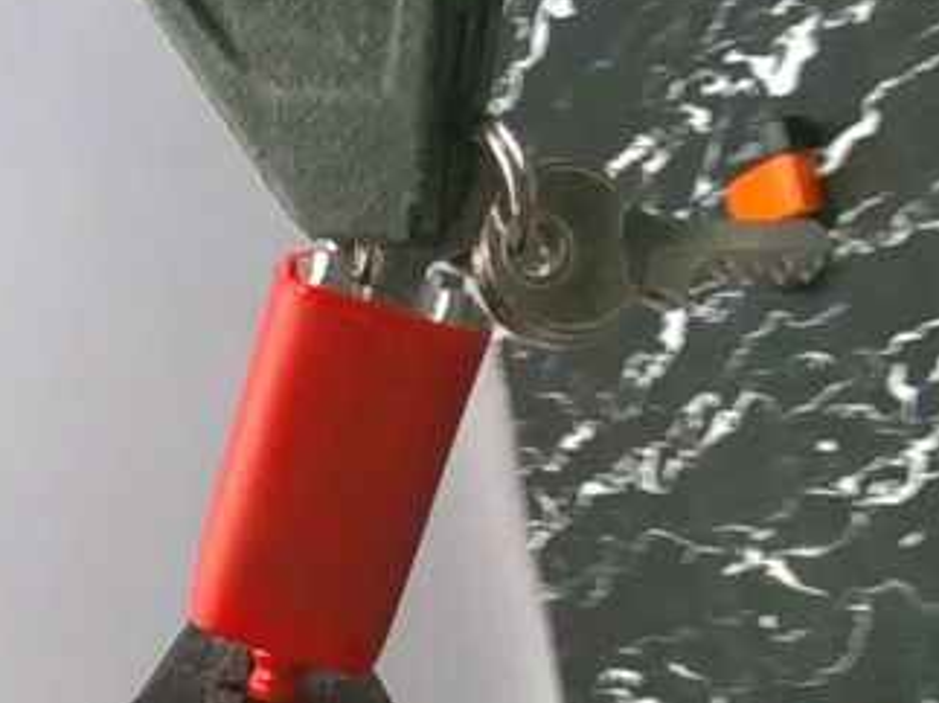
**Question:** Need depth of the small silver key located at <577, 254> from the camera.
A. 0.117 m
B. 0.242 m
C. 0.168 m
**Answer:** A. 0.117 m

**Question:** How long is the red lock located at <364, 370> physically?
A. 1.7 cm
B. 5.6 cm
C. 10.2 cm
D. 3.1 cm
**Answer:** D. 3.1 cm

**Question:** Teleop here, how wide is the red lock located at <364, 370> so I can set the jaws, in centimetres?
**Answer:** 1.7 cm

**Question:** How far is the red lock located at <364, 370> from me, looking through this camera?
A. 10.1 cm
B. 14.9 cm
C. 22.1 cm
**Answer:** A. 10.1 cm

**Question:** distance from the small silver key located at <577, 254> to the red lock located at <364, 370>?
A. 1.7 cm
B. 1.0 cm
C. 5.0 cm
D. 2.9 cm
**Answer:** D. 2.9 cm

